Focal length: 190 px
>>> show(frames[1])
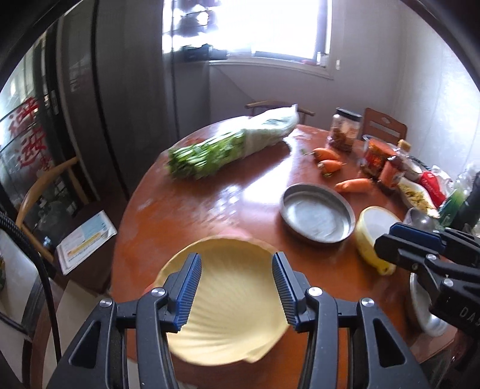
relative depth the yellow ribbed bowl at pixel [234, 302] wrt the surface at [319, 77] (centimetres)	-81
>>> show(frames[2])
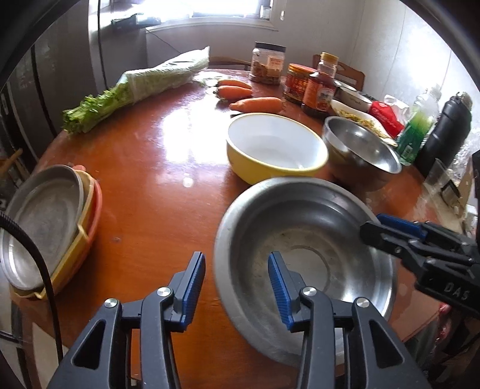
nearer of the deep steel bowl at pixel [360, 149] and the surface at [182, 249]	surface at [182, 249]
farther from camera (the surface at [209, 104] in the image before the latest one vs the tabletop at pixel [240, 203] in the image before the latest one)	surface at [209, 104] in the image before the latest one
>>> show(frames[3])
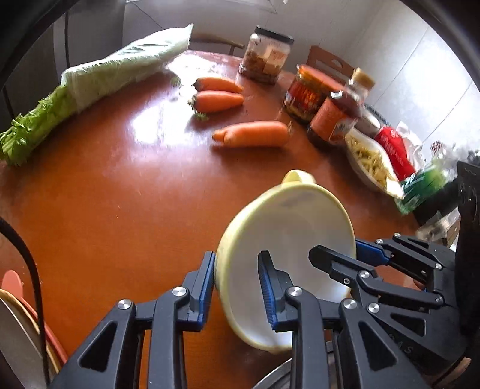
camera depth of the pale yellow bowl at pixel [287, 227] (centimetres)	13
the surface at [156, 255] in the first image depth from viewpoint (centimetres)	24
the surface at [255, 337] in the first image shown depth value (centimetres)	15
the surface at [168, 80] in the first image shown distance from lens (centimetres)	64
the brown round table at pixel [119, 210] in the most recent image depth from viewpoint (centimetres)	14
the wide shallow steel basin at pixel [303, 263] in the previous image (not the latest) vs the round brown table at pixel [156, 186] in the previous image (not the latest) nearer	wide shallow steel basin
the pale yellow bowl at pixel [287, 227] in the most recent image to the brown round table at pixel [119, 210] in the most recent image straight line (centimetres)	14
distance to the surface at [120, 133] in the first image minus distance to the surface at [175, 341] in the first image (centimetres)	71
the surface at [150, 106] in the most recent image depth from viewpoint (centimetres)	22
